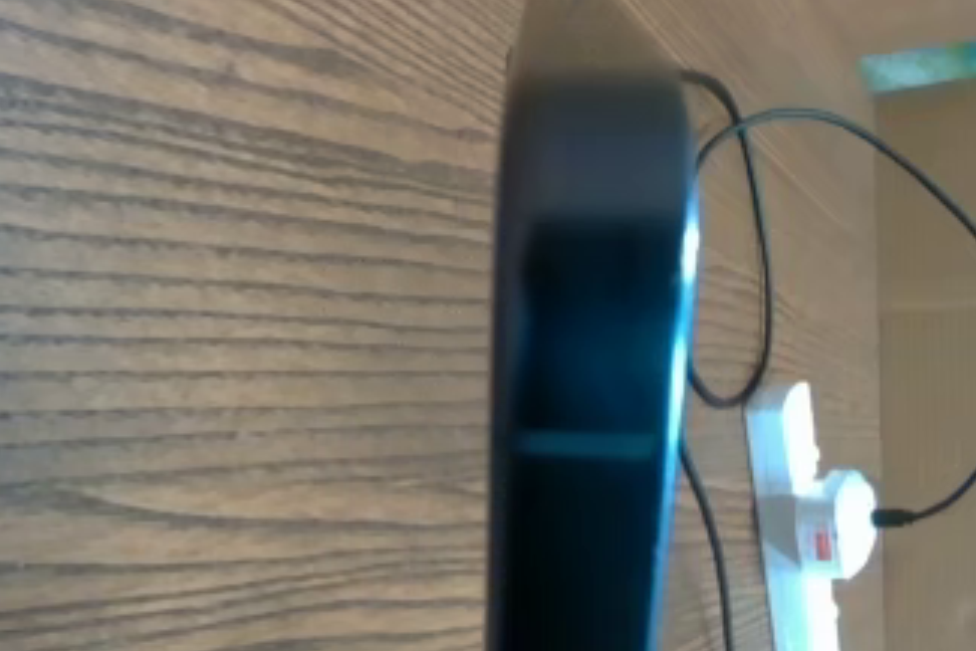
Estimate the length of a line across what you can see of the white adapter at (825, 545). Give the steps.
True size ≈ 6.6 cm
Endpoints: (762, 554), (875, 539)
Size in pixels = √((875 - 762)² + (554 - 539)²) = 114 px
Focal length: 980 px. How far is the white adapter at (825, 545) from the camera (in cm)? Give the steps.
Distance = focal length · true size / size in pixels = 980 · 6.6 / 114 = 56.7 cm
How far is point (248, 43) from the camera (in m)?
0.245
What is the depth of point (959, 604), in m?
0.912
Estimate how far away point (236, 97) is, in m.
0.240
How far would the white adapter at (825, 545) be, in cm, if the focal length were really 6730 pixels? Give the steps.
Distance = focal length · true size / size in pixels = 6730 · 6.6 / 114 = 389.6 cm
